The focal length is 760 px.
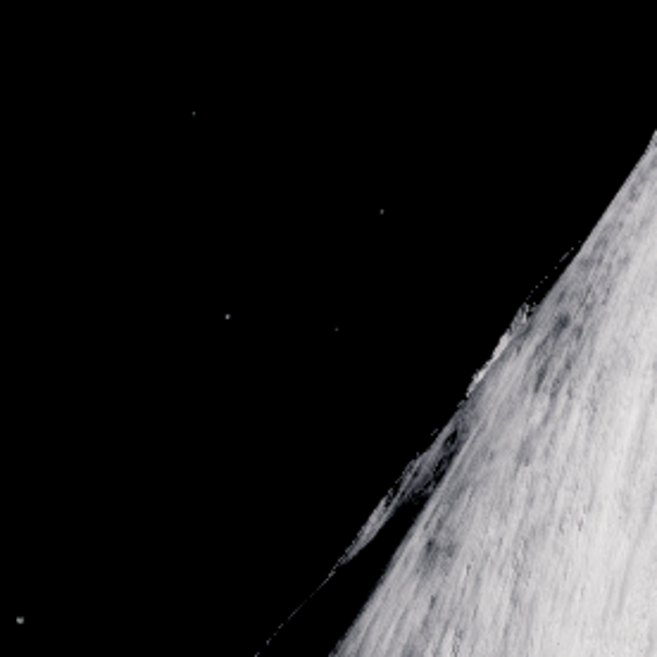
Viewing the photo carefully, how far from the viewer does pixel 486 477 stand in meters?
43.4

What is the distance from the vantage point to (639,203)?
51568mm

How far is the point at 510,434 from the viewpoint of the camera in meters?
44.1

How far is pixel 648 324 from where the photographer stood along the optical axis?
19.9m

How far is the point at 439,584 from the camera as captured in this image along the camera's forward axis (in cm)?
3839

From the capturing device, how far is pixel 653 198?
42325 millimetres

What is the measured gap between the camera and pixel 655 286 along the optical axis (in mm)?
22005

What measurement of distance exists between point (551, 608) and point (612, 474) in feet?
10.7

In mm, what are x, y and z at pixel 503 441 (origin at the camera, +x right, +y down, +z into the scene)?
(10851, 7050, 45450)

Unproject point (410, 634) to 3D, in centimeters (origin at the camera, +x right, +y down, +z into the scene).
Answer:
(450, 1649, 3842)

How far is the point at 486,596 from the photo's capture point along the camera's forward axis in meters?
25.3

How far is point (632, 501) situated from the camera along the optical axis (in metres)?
12.4

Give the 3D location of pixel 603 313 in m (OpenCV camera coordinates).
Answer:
(12.26, -0.50, 33.59)
